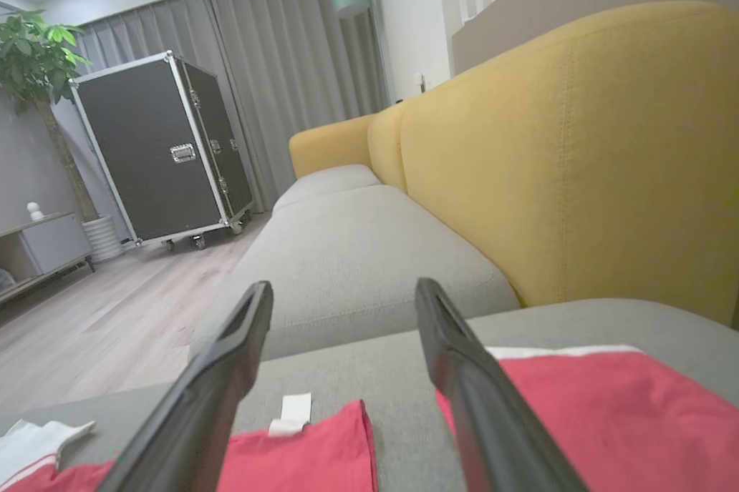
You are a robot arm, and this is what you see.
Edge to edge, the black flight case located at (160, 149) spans 1.05 m.
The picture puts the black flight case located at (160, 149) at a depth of 2.39 m.
